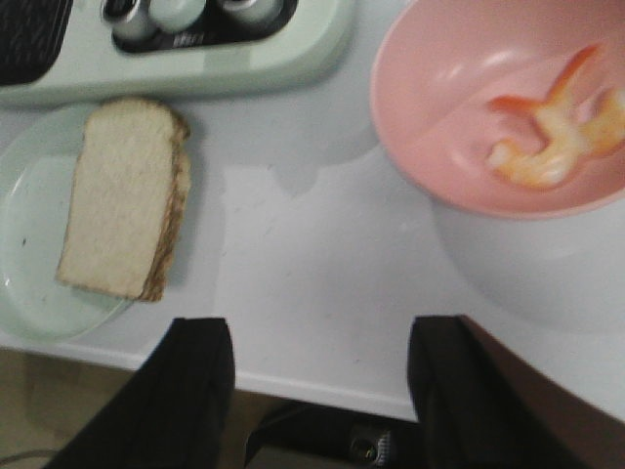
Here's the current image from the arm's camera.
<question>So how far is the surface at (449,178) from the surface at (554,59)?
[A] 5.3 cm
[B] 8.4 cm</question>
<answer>B</answer>
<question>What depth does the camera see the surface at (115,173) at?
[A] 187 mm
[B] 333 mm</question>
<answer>B</answer>
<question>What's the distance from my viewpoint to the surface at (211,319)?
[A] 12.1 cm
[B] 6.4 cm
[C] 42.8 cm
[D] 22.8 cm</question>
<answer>A</answer>
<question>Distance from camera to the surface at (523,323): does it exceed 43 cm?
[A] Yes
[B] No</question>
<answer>B</answer>
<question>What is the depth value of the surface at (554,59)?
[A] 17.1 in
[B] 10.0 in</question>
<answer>B</answer>
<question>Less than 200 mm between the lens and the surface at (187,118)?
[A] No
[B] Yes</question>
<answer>A</answer>
